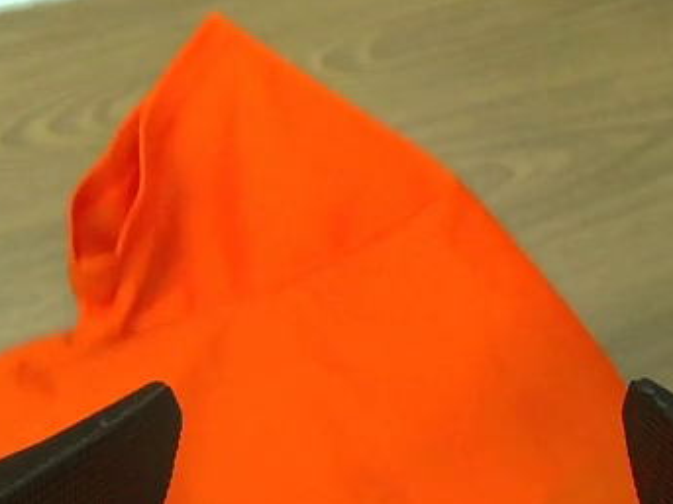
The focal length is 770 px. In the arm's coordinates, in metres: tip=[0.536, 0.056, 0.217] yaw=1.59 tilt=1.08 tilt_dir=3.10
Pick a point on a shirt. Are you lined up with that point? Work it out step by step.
Shirt: pixel (326, 257)
Going straight down, the gripper lands at: (366, 432)
Error right in the picture ≈ -0.018 m
Error up in the picture ≈ 0.078 m
Picture right, in the arm's axes = (cos(yaw), sin(yaw)) = (cos(1.59), sin(1.59)) = (-0.019, 1.000)
Picture up, in the arm's axes = (-sin(yaw), cos(yaw)) = (-1.000, -0.019)
Move = error right × picture right + error up × picture up = -0.018 × (-0.019, 1.000) + 0.078 × (-1.000, -0.019) = (-0.078, -0.019) m
New position = tip + move = (0.536, 0.056) + (-0.078, -0.019) = (0.458, 0.037) m
Distance to move = √((-0.078)² + (-0.019)²) = 0.080 m
Lined up (within 0.02 m)? 0.080 ≥ 0.02, so no
